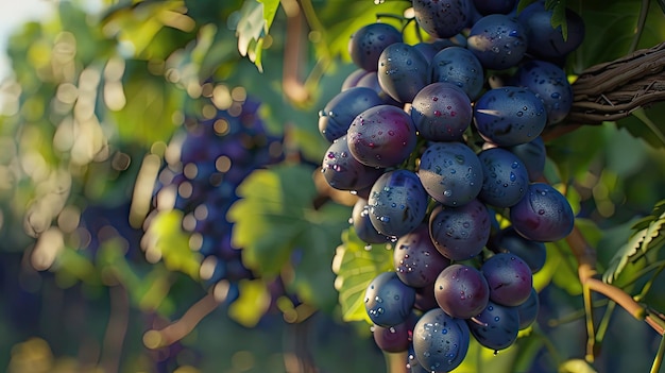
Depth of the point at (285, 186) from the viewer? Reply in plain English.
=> I'd say 68cm.
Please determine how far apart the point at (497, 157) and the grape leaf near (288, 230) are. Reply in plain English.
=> Best guess: 25cm.
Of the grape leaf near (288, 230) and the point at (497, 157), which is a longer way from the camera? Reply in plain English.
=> It would be the grape leaf near (288, 230).
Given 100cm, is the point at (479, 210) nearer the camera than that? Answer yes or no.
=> Yes.
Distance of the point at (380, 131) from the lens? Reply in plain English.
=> It's about 44cm away.
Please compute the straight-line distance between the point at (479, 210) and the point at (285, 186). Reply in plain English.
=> Roughly 25cm in a straight line.
